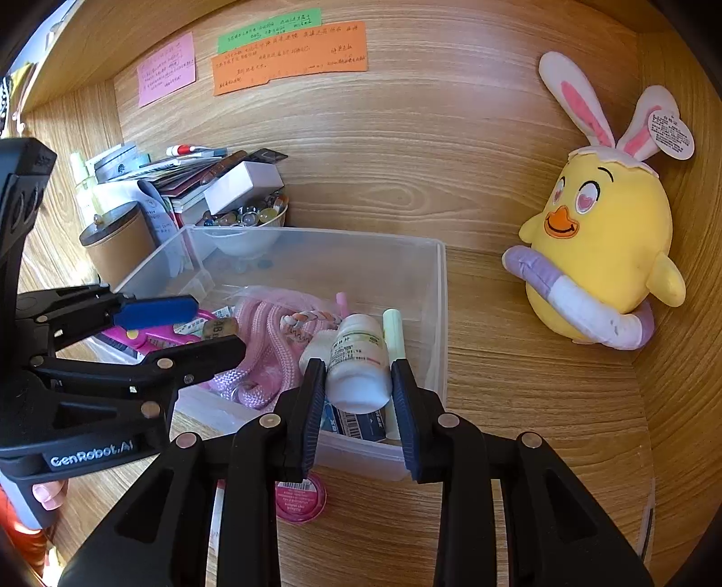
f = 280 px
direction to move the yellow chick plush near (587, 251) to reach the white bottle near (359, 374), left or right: left
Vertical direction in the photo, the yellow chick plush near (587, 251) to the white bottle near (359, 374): down.
